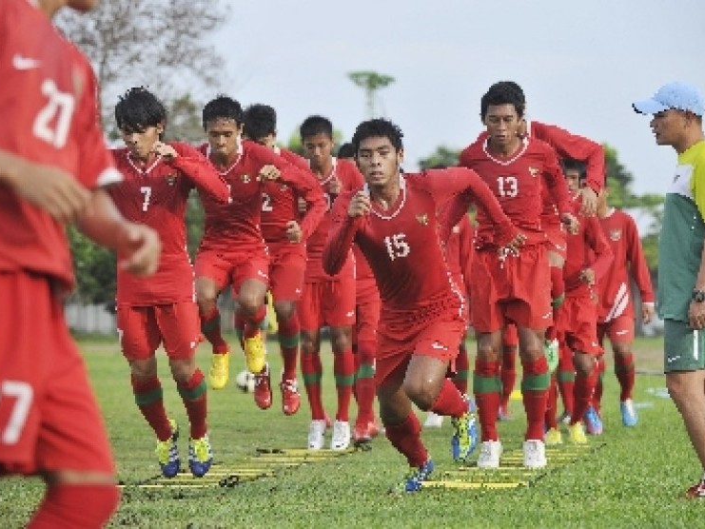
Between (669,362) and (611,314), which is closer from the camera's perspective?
(669,362)

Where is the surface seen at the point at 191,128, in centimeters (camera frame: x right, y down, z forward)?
(-465, -392, 4617)

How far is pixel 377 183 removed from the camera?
10031 millimetres

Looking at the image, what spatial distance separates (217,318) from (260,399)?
1185 mm

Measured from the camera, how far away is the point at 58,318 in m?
4.93

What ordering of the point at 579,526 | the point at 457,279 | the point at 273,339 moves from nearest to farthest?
1. the point at 579,526
2. the point at 457,279
3. the point at 273,339

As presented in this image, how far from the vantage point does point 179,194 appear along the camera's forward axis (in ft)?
37.2

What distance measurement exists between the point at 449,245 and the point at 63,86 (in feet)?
40.2

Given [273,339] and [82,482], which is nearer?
[82,482]

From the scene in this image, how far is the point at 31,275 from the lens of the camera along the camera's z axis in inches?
190

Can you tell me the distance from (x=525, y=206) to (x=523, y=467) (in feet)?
7.14

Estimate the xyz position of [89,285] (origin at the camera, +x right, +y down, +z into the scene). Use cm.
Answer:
(-845, 69, 5136)

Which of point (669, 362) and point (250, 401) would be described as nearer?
point (669, 362)

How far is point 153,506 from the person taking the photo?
30.8ft

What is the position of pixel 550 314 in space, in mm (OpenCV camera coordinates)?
(1551, 391, 12497)

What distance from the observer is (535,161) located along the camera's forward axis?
12684 millimetres

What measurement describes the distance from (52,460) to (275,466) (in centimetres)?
756

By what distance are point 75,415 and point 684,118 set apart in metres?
5.79

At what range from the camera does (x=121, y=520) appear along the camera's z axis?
28.5ft

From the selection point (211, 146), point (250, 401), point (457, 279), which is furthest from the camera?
point (250, 401)

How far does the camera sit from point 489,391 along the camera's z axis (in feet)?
39.8

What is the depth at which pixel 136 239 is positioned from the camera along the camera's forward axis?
15.8 ft

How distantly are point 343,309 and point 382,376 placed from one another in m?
5.13
